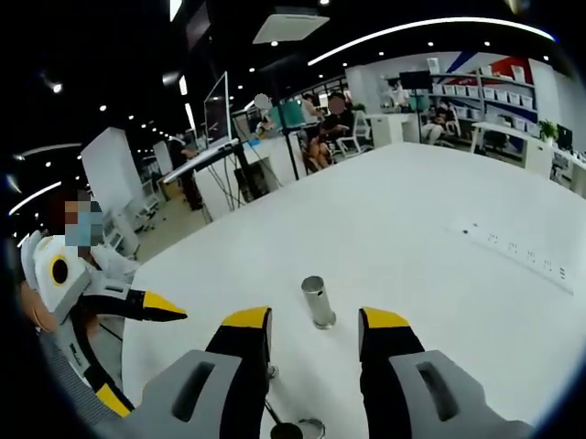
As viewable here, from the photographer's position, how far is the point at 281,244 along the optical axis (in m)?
0.33

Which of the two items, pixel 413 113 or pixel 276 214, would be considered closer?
pixel 276 214

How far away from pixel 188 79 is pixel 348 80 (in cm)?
413.5

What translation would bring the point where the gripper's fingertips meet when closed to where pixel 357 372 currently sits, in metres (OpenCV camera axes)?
(0.042, 0.072, 0.004)

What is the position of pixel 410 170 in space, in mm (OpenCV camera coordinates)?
(300, -150, 484)

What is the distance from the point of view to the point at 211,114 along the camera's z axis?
624 mm

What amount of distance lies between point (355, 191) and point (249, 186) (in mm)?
525

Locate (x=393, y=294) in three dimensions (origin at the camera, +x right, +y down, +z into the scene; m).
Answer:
(0.099, 0.081, 0.194)

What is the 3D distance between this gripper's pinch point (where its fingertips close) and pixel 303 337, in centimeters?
7.6

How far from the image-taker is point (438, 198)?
33.4 centimetres

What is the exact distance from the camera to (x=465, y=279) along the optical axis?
170mm

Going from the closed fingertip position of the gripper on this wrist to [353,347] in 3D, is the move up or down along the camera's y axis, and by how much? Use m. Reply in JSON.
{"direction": "down", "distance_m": 0.057}

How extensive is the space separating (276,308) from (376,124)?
3424 millimetres

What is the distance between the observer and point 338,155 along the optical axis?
214.4 centimetres

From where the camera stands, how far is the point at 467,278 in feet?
0.56

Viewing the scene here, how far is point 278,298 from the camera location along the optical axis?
0.23 meters

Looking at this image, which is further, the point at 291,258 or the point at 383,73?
the point at 383,73

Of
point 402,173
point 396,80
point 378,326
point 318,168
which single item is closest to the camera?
point 378,326

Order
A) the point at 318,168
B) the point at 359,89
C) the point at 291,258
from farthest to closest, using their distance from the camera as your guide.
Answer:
1. the point at 359,89
2. the point at 318,168
3. the point at 291,258

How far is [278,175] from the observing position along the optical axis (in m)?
2.08

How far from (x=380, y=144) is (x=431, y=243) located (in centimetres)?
327.5

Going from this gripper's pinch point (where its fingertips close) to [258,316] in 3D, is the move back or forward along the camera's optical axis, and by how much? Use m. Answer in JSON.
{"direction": "back", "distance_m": 0.031}

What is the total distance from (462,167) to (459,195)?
22.5 centimetres

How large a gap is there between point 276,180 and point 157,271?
184.7 centimetres

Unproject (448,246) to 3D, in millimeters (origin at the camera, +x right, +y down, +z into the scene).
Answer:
(206, 34, 224)

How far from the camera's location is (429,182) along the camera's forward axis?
400 mm

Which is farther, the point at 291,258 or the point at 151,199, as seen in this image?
the point at 151,199
